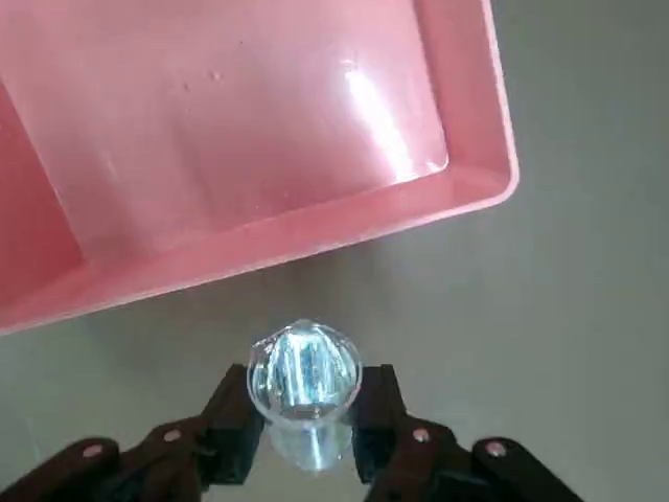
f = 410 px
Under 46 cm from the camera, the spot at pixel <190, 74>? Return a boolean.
true

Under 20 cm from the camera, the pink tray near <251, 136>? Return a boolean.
false

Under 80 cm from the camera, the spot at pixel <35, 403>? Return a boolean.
true

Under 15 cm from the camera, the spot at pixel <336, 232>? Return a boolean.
false

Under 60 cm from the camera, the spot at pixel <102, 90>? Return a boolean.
true

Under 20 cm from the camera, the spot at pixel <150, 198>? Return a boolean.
false

